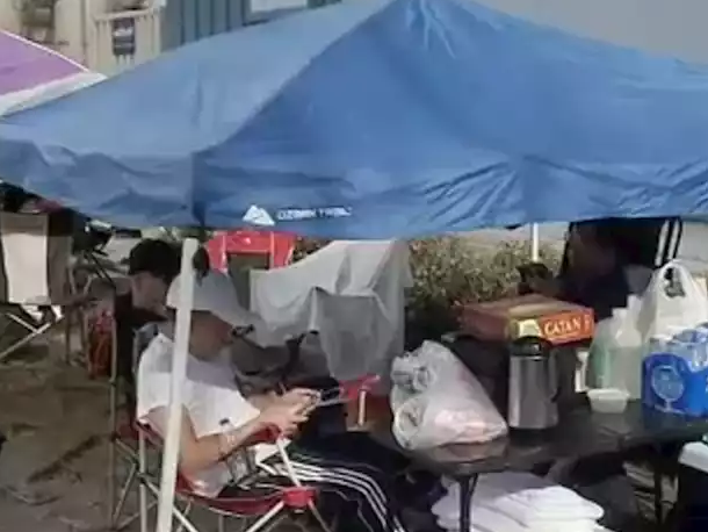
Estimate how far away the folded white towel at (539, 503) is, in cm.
460.9
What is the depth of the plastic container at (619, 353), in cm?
489.8
